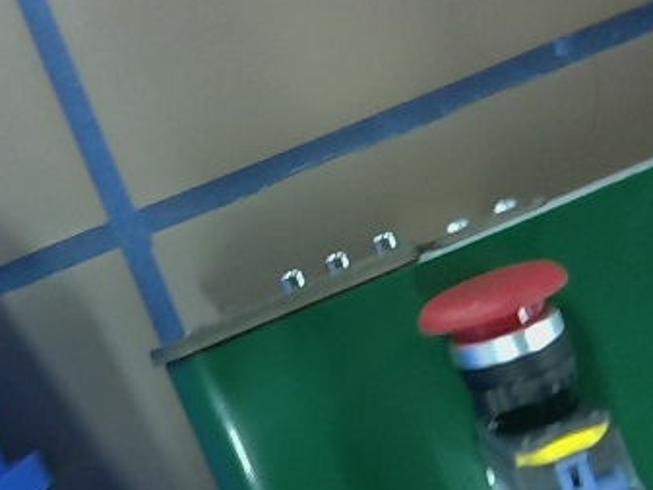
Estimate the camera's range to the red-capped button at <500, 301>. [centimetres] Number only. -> 23.7
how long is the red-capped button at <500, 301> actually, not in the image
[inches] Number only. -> 1.6
